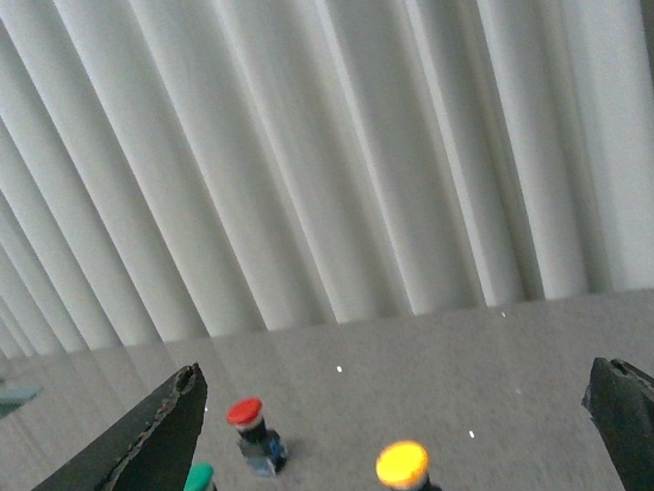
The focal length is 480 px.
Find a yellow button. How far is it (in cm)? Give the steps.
Location: (403, 461)
Edge pixels: (377, 465), (428, 465)
Apparent size = 428 - 377 = 51 px
Real size: about 3.6 cm
Distance = focal length * real size / apparent size = 480 * 3.6 / 51 = 33.9 cm
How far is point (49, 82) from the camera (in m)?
0.766
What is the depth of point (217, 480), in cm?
49.8
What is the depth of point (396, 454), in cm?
33.9
